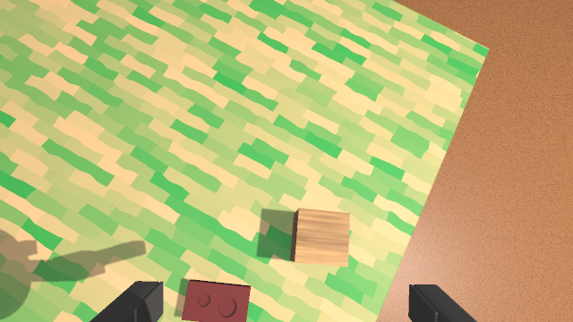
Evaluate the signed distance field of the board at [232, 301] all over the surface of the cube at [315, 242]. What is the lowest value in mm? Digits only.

52

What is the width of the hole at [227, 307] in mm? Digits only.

19

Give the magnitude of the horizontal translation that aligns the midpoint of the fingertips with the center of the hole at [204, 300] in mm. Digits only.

76

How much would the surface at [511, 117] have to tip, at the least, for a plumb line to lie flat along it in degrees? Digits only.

90

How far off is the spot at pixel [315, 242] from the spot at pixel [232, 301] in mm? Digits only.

113

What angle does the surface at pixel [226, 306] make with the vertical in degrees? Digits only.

89

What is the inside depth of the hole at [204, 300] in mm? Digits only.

3

